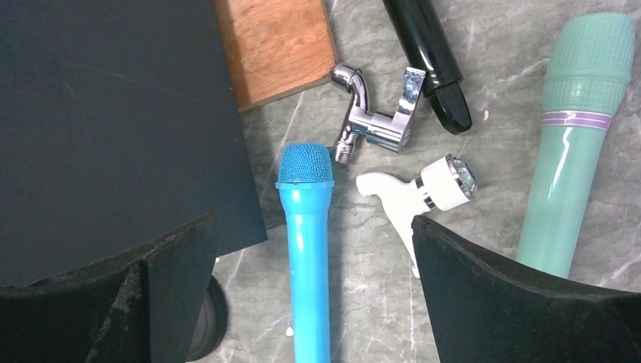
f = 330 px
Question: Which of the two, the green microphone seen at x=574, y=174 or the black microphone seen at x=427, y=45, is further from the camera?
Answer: The black microphone.

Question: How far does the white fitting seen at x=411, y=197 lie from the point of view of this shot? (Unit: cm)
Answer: Around 25.2 centimeters.

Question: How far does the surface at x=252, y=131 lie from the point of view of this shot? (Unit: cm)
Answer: Around 32.7 centimeters.

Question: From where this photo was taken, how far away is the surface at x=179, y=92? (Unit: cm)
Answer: Around 25.8 centimeters.

